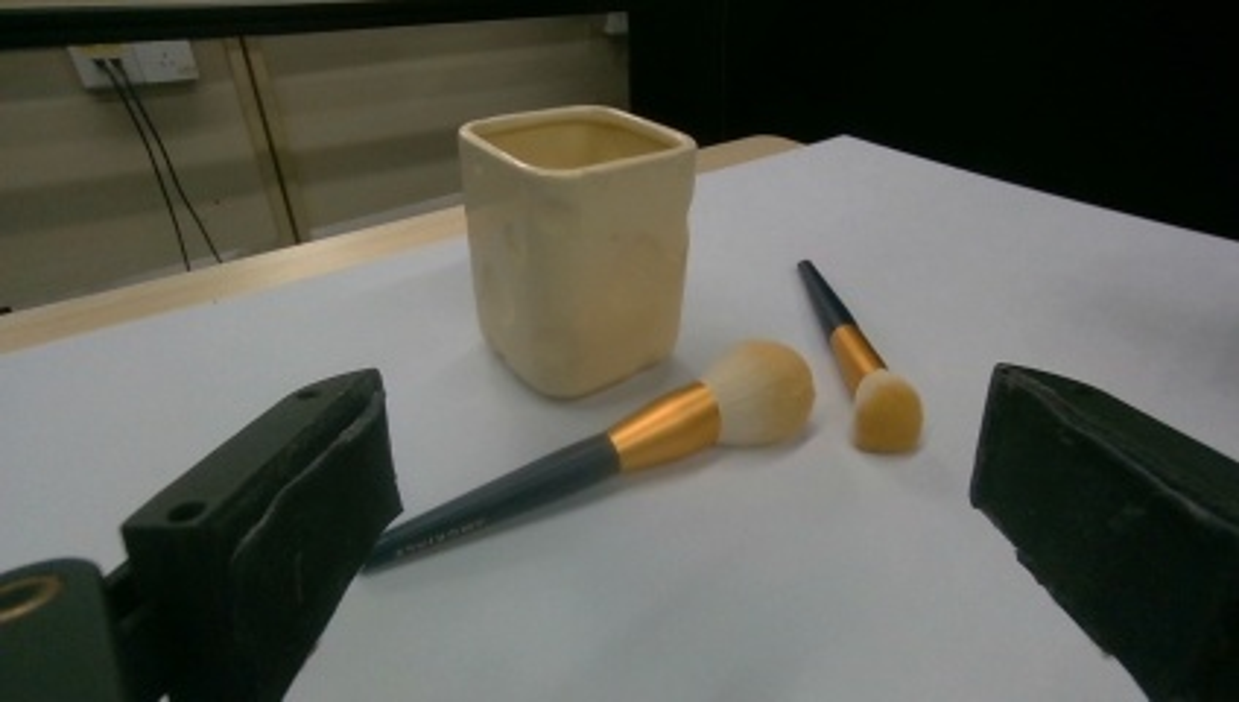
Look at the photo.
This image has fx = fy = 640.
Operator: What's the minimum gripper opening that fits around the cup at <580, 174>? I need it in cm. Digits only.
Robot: 9.4
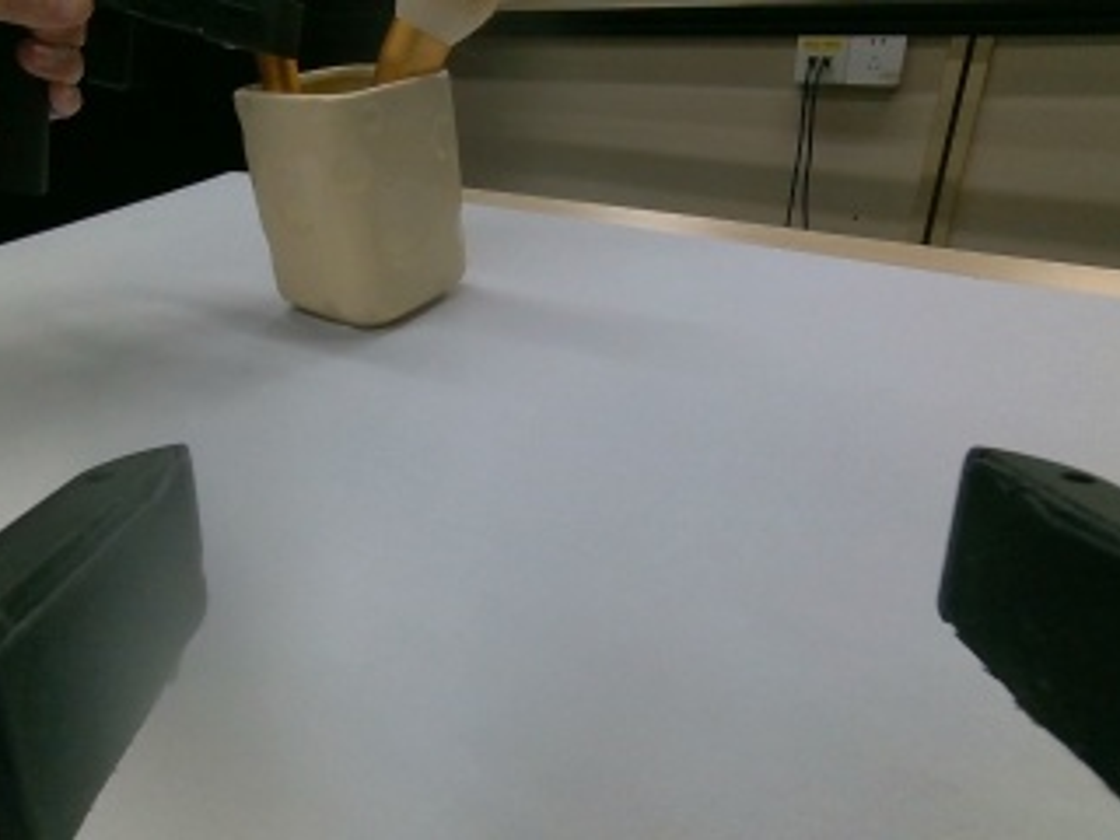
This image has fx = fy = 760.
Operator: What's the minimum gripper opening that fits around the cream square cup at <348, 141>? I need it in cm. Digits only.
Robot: 9.7
